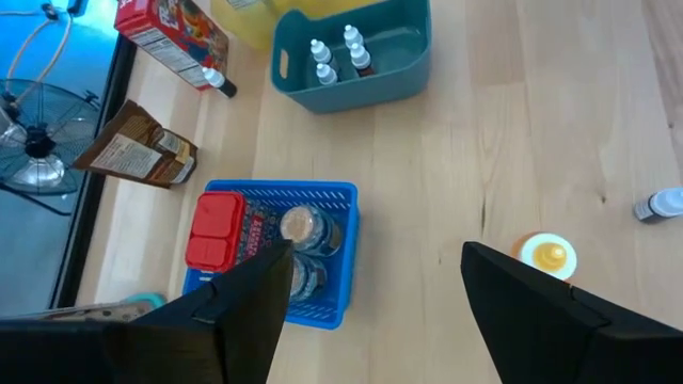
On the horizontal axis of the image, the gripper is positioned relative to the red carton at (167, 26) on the right.
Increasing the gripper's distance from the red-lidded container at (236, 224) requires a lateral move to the right.
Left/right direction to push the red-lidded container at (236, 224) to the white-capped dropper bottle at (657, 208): right.
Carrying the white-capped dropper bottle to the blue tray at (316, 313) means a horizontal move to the left in the frame.
